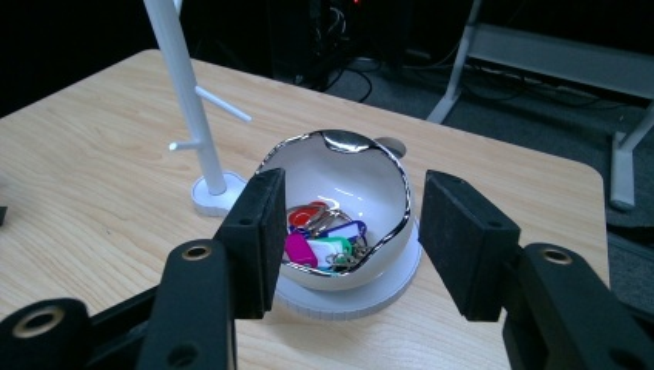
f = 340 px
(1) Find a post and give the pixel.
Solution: (184,85)
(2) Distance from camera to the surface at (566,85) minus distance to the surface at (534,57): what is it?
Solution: 11.6 in
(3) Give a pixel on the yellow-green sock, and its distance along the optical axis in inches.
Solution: I'd need a view that shows the yellow-green sock, and this one doesn't.
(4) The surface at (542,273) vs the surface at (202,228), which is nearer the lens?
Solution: The surface at (542,273)
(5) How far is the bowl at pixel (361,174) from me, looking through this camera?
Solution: 12.0 in
